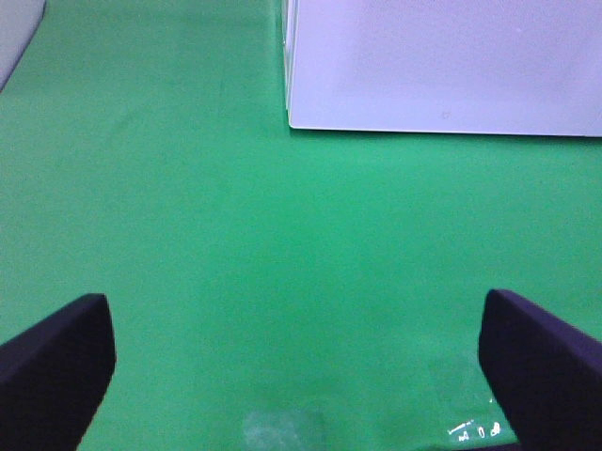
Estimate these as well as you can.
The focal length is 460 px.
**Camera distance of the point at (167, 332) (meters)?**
approximately 0.38m

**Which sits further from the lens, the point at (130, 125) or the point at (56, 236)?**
the point at (130, 125)

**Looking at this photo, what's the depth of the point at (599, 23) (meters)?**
approximately 0.44m

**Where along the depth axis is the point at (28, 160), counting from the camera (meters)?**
approximately 0.50m

